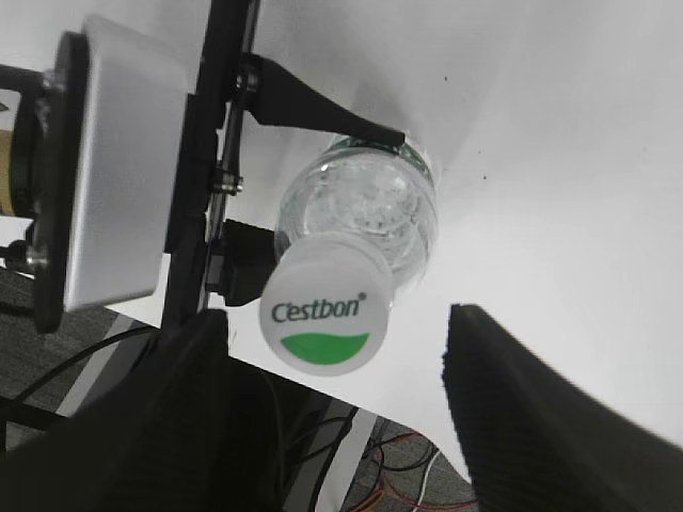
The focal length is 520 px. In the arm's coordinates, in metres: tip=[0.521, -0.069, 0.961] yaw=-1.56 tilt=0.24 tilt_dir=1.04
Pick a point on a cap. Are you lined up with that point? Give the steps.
Cap: pixel (324, 320)
Spot straight below the gripper: (339, 344)
Offset right in the image ≈ -0.004 m
Offset up in the image ≈ 0.006 m
Image right, in the arm's axes = (cos(yaw), sin(yaw)) = (cos(-1.56), sin(-1.56)) = (0.011, -1.000)
Image up, in the arm's axes = (-sin(yaw), cos(yaw)) = (1.000, 0.011)
Move = offset right × image right + offset up × image up = -0.004 × (0.011, -1.000) + 0.006 × (1.000, 0.011) = (0.006, 0.004) m
New position = tip + move = (0.521, -0.069) + (0.006, 0.004) = (0.527, -0.065) m
Distance to move = √(0.006² + 0.004²) = 0.007 m
Lined up (within 0.02 m)? 0.007 < 0.02, so yes
